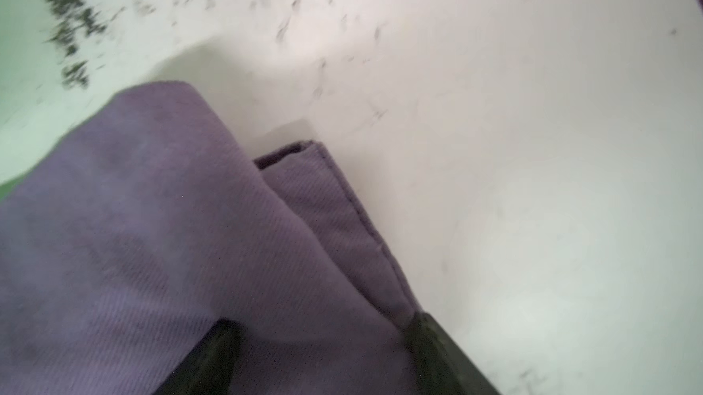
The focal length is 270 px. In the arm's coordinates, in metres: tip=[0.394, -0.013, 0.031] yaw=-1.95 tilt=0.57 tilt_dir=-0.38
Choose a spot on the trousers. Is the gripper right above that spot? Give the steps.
Trousers: pixel (133, 249)
Spot straight below the gripper: (327, 306)
Error right in the picture ≈ -0.071 m
Error up in the picture ≈ 0.026 m
Picture right, in the arm's axes = (cos(yaw), sin(yaw)) = (cos(-1.95), sin(-1.95)) = (-0.370, -0.929)
Picture up, in the arm's axes = (-sin(yaw), cos(yaw)) = (0.929, -0.370)
Move = error right × picture right + error up × picture up = -0.071 × (-0.370, -0.929) + 0.026 × (0.929, -0.370) = (0.050, 0.056) m
Goal = tip + move = (0.394, -0.013) + (0.050, 0.056) = (0.444, 0.043) m
Distance to move = √(0.050² + 0.056²) = 0.075 m
Lined up (within 0.02 m)? 0.075 ≥ 0.02, so no
